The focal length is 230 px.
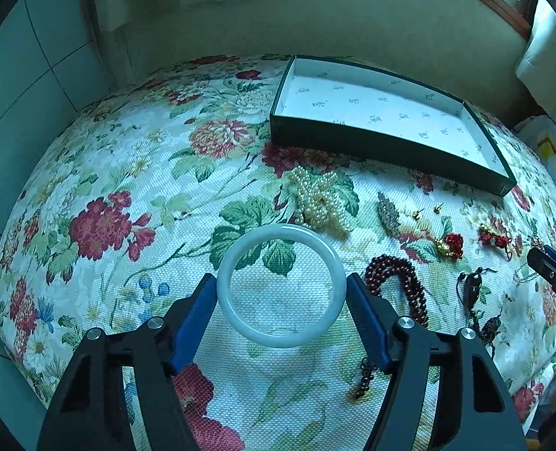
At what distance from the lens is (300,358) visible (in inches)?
5.05

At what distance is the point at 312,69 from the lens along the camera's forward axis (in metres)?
0.318

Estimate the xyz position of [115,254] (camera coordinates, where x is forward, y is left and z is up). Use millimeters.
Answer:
(160, 140, -26)

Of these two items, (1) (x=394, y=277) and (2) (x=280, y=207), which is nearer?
(1) (x=394, y=277)

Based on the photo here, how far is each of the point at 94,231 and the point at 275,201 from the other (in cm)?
17.9

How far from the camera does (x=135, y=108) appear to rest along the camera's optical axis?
0.283 m

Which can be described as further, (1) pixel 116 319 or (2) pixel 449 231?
(2) pixel 449 231

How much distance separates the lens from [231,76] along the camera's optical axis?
362mm

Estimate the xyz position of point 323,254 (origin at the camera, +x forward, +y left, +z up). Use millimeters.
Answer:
(129, -26, -16)

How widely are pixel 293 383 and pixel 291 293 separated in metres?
0.063

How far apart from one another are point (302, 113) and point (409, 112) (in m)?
0.179

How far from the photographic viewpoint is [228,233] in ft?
0.569

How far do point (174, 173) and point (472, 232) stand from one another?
1.025ft

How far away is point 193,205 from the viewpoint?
0.186 metres

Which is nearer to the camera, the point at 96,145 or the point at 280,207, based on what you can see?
the point at 280,207

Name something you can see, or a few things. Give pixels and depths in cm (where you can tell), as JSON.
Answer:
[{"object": "dark green box", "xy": [375, 144], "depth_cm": 19.9}, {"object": "dark red bead string", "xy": [405, 277]}, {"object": "silver pin", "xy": [390, 212], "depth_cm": 17.6}, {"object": "white jade bangle", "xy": [282, 341]}, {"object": "black pendant", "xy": [470, 285], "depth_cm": 13.8}]

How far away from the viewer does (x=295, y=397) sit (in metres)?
0.114

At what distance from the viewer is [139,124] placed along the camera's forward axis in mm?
256
